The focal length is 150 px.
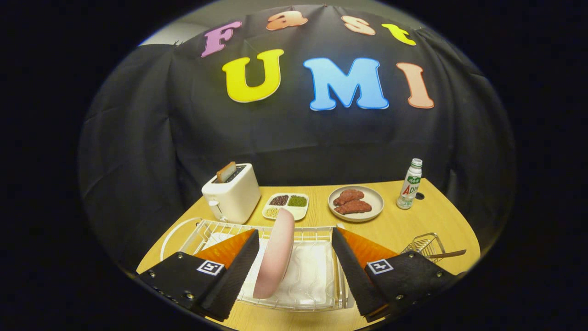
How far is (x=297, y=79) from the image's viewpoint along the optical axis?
550 mm

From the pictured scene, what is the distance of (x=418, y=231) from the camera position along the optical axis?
0.299 metres

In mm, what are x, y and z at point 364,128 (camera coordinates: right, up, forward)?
(291, 220, 601)

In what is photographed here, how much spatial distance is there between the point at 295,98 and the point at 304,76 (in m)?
0.131

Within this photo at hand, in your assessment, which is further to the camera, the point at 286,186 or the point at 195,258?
the point at 286,186

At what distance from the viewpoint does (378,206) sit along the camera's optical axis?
0.445 meters

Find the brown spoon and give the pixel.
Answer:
[448, 254]

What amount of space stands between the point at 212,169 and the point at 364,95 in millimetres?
894

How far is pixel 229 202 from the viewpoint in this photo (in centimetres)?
39.7

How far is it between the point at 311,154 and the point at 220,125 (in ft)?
1.597

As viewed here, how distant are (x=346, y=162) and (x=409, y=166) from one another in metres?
0.350

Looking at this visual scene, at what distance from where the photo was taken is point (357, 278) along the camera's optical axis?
0.065m

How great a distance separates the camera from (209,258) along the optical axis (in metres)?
0.077

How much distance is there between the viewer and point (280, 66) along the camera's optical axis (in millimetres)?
526

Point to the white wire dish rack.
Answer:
[202,232]

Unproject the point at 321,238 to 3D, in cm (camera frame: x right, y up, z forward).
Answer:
(6.0, -20.3, 36.0)

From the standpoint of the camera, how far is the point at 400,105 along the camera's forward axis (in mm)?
514

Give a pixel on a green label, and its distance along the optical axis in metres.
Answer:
[412, 181], 0.362 metres

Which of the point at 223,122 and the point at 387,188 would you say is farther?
the point at 223,122

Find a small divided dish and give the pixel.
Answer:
(285, 205)

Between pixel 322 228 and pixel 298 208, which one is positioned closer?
pixel 322 228

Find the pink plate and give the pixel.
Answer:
(275, 257)

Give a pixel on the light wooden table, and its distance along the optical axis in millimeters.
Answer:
(404,225), 344 millimeters
